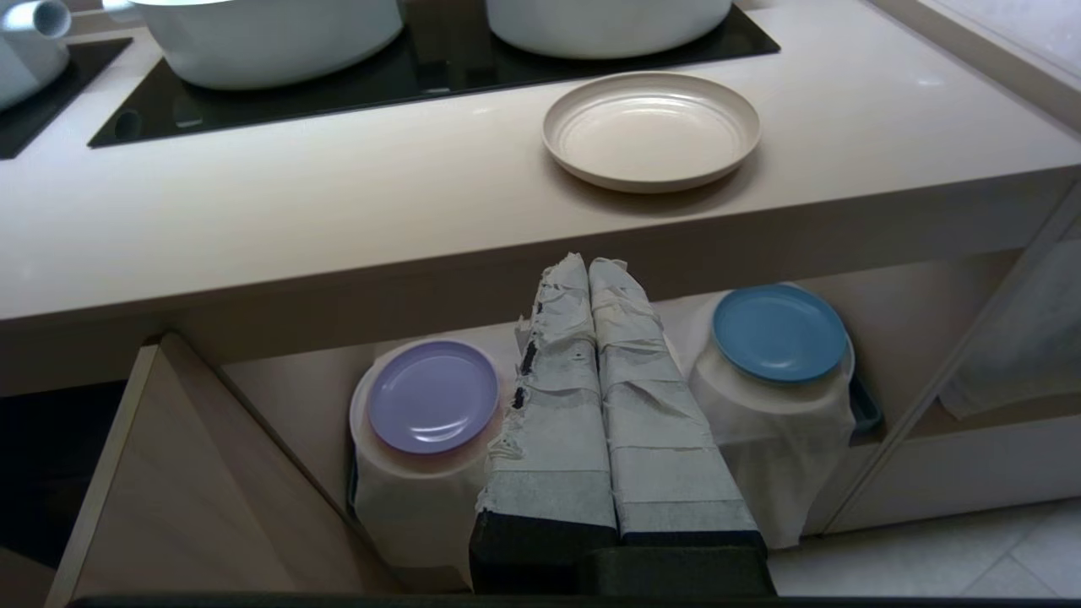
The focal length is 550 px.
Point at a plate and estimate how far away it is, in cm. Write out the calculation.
Position in the image: (650, 129)
Edges: (542, 133), (760, 133)
Size in pixels = 760 - 542 = 218 px
Physical size ~ 20.0 cm
Distance from the camera = focal length * physical size / size in pixels = 550 * 20.0 / 218 = 50.5 cm
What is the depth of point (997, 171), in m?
0.457
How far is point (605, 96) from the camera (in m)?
0.585
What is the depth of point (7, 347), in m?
0.458
